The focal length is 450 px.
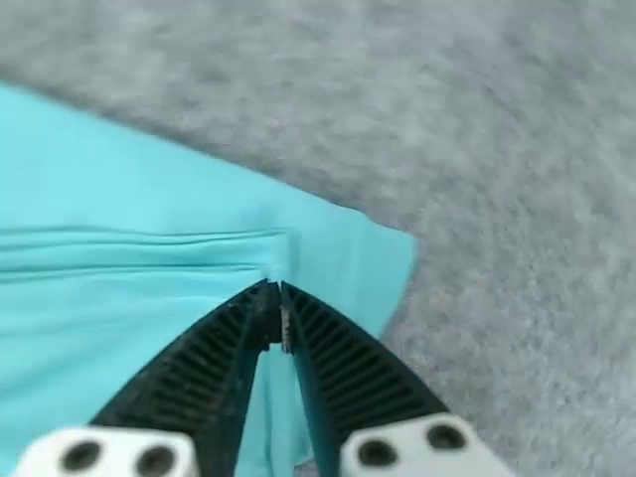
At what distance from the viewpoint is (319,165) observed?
0.498ft

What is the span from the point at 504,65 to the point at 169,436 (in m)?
0.153

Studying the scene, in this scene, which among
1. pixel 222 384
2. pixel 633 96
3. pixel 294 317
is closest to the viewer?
pixel 222 384

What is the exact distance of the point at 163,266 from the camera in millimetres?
141

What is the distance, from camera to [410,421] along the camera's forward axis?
0.082 metres

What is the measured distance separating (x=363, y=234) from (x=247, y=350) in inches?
2.61

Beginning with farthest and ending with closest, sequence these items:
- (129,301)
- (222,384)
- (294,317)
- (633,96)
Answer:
(633,96) > (129,301) > (294,317) > (222,384)

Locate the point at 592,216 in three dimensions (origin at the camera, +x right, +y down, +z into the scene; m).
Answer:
(0.110, -0.006, 0.178)

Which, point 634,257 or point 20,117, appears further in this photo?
point 634,257

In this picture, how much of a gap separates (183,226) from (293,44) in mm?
67

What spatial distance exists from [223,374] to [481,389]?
13.0 centimetres

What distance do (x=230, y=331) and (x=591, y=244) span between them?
0.498 ft

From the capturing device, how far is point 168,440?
7.5 centimetres

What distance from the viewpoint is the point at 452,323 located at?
0.175 m

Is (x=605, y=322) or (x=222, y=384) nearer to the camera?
(x=222, y=384)

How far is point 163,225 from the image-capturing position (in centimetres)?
13.9

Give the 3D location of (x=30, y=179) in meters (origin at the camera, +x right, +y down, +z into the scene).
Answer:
(-0.081, -0.015, 0.130)

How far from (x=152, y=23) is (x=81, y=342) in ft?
0.326

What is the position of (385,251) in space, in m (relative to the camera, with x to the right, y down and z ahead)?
(0.026, 0.007, 0.161)

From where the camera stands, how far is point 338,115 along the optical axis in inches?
5.89

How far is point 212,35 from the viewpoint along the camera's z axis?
13.8 cm

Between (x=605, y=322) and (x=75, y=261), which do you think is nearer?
(x=75, y=261)

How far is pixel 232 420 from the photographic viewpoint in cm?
9.1
